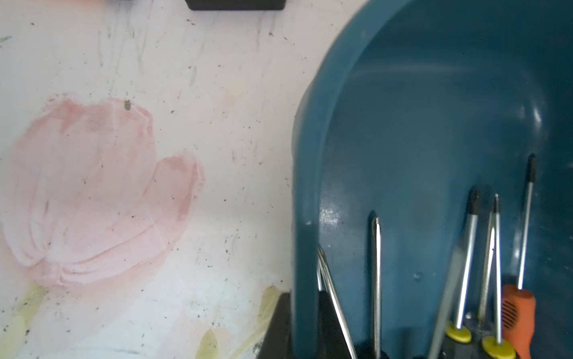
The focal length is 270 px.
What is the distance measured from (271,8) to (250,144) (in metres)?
0.09

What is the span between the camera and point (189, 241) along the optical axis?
174 mm

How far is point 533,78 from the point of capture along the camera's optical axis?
0.13 m

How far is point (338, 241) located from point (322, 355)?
81mm

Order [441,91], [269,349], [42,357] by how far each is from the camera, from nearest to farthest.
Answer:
[269,349] < [441,91] < [42,357]

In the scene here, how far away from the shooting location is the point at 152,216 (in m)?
0.17

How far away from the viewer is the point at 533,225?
0.495ft

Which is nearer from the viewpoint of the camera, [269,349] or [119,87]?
[269,349]

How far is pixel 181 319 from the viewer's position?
0.565ft

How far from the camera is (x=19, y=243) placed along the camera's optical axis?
168mm

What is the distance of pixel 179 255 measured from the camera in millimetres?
174

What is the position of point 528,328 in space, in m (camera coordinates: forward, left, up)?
(0.152, -0.138, -0.079)

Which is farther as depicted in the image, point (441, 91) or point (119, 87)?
point (119, 87)

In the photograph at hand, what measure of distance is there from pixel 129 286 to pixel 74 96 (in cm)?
11.4

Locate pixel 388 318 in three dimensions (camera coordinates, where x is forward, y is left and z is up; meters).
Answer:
(0.159, -0.059, -0.074)

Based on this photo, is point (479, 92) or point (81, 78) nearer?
point (479, 92)

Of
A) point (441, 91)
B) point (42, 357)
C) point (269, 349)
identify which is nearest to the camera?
point (269, 349)

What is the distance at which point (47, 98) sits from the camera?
0.17 metres

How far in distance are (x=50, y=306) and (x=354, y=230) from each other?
0.18 metres

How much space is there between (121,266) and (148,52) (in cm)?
12.6

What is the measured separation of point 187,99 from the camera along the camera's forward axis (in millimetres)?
178

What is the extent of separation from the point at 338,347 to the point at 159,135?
6.08 inches

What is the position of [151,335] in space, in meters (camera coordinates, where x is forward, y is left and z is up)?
(0.171, 0.077, -0.084)
